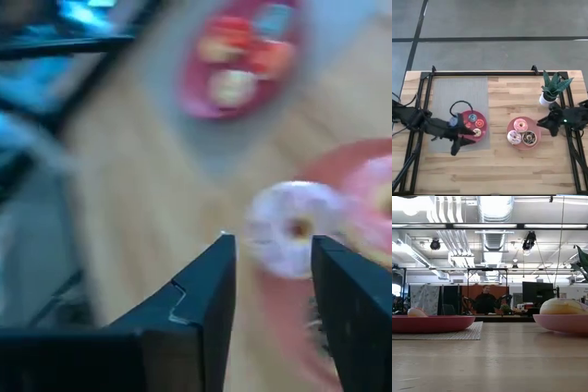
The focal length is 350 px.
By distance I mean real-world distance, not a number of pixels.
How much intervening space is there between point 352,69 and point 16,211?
68.2cm

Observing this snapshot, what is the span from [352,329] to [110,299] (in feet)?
1.436

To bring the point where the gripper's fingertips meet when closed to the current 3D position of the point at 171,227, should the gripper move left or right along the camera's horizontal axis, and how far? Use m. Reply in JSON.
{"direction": "left", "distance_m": 0.054}

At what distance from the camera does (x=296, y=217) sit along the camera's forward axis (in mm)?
282

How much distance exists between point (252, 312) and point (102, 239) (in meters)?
0.279

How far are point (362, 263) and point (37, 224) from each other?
26.86 inches

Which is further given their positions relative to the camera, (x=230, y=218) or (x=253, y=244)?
(x=230, y=218)

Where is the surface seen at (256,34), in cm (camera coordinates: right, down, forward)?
(7.4, -19.7, 42.2)

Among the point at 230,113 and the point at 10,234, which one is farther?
the point at 10,234

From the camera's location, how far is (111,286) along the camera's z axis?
480 millimetres

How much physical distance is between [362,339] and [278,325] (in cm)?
23.8

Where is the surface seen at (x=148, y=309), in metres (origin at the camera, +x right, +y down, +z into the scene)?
(-0.008, 0.020, 0.064)

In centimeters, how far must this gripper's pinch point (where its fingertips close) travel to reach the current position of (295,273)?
17.7

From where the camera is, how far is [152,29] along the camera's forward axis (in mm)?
635

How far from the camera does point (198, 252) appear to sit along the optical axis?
0.397 meters

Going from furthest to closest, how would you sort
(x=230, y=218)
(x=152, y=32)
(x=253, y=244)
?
(x=152, y=32)
(x=230, y=218)
(x=253, y=244)

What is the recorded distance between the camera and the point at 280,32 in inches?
15.72

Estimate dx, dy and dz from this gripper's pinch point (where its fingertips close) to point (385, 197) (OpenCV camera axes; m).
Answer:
(0.113, -0.018, 0.135)

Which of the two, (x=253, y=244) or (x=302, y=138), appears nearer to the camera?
(x=253, y=244)

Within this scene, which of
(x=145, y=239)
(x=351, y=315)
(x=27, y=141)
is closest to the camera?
(x=351, y=315)

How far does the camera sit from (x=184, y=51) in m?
0.517

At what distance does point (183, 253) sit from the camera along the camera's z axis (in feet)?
1.355

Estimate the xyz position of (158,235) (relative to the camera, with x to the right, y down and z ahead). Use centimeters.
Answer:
(-4.5, 4.9, 45.1)

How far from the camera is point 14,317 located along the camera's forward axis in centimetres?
62.5

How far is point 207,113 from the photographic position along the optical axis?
44.0 cm

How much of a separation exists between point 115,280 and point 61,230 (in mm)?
188

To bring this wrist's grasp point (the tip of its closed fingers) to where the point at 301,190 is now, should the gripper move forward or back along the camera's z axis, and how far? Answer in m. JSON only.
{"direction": "forward", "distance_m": 0.176}
